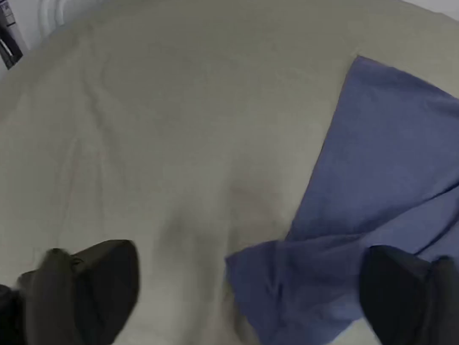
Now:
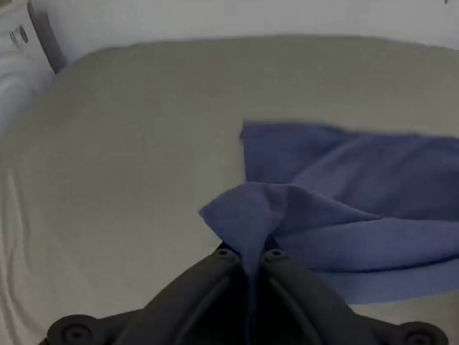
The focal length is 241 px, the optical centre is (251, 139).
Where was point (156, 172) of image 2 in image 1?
[250, 21]
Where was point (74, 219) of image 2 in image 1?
[181, 37]
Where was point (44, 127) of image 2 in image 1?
[129, 7]
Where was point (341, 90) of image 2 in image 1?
[372, 12]
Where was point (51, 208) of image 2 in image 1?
[155, 36]
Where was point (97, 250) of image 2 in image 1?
[208, 47]
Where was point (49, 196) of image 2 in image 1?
[151, 31]
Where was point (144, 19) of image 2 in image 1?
out of view
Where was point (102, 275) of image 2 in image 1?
[214, 56]
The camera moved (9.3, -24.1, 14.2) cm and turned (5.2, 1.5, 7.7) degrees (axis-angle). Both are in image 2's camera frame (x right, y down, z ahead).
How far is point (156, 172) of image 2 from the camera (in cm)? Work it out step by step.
In image 1: (250, 21)
Lens distortion: too large to triangulate
Depth by eye ≈ 32.7 cm
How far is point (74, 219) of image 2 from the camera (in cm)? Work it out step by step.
In image 1: (181, 37)
Lens distortion: too large to triangulate
Depth by eye ≈ 26.9 cm
